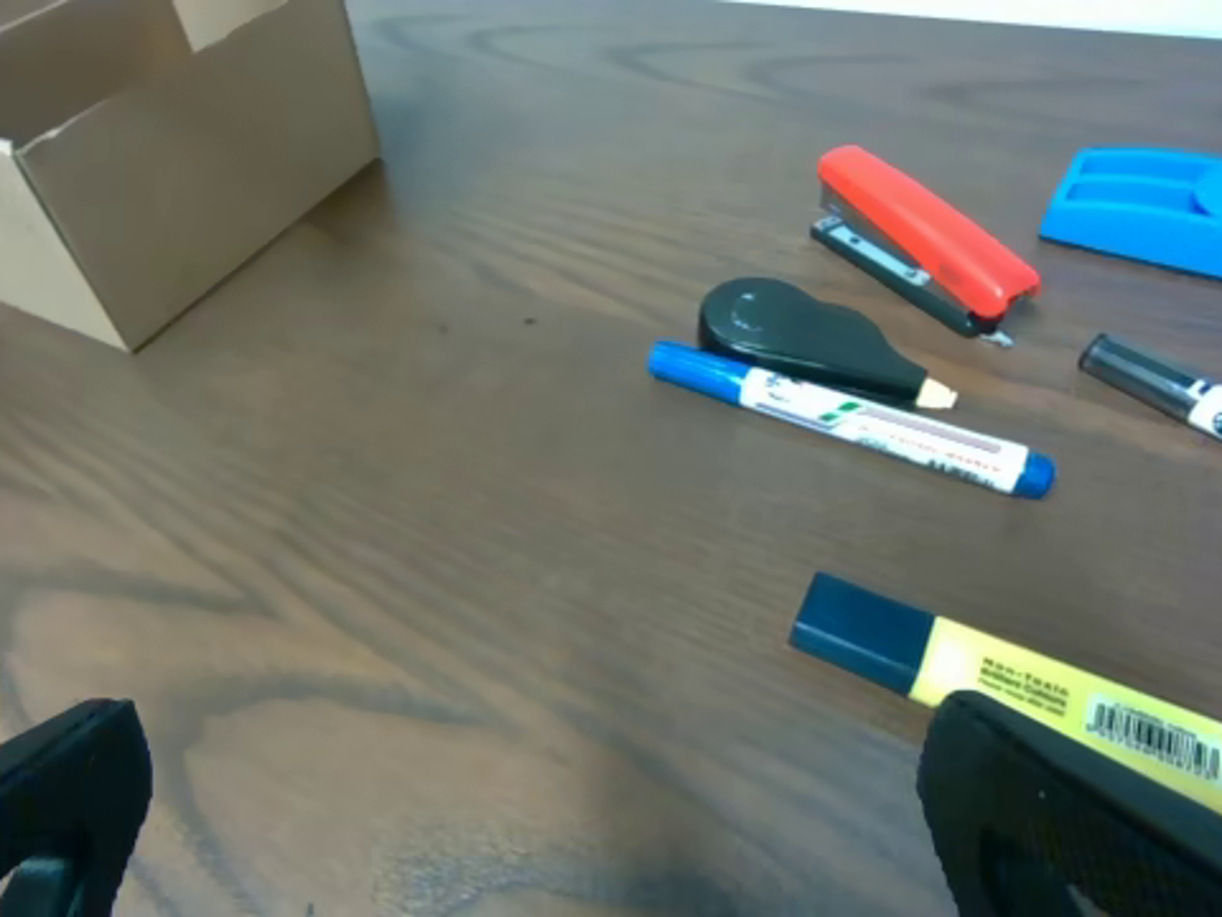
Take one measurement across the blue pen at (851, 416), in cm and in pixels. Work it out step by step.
Actual size ≈ 13.9 cm
Edges: (651, 351), (1053, 482)
Apparent size = sqrt((1053 - 651)^2 + (482 - 351)^2) = 423 px
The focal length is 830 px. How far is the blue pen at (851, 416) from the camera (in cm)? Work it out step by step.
Depth = focal length * actual size / apparent size = 830 * 13.9 / 423 = 27.3 cm
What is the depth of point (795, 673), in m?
0.235
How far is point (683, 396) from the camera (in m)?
0.315
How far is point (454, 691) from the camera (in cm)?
24.4
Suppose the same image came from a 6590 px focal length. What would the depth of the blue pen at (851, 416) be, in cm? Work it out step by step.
Depth = focal length * actual size / apparent size = 6590 * 13.9 / 423 = 216.6 cm
